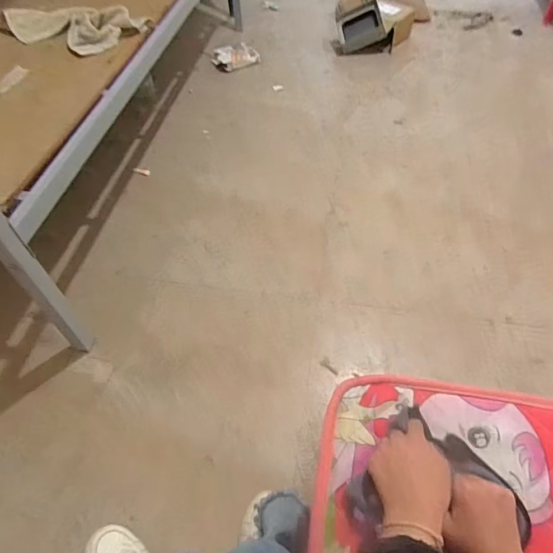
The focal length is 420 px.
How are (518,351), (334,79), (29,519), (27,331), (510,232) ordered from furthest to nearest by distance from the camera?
(334,79) → (510,232) → (27,331) → (518,351) → (29,519)

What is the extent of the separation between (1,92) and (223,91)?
1.07m

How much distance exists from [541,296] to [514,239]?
0.786ft

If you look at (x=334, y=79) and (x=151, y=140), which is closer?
(x=151, y=140)

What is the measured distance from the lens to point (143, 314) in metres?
1.18

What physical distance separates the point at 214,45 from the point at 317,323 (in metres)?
1.87

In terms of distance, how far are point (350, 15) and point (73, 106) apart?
1.73 meters

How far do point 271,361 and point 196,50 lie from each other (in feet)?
6.46

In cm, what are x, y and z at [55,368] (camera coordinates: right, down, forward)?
(-58.6, 24.5, 112.8)

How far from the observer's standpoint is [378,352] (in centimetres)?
107.7

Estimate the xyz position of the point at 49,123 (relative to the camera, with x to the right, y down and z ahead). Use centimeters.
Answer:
(-59.5, -40.1, 110.6)

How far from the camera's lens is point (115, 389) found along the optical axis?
1.03 metres

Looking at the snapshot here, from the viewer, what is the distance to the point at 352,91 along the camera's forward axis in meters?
1.99

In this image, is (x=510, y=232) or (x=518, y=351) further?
(x=510, y=232)

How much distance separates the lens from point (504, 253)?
1.32 m

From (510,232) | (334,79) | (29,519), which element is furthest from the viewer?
(334,79)

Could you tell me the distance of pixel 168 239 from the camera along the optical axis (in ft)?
4.54

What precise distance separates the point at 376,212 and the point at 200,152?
784 mm

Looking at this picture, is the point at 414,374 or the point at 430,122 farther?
the point at 430,122

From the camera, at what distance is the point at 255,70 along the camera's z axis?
85.24 inches

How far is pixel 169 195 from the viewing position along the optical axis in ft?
5.03

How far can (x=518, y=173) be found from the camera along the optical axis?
1628mm

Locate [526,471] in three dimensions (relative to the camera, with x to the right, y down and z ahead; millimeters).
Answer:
(302, 236, 519)
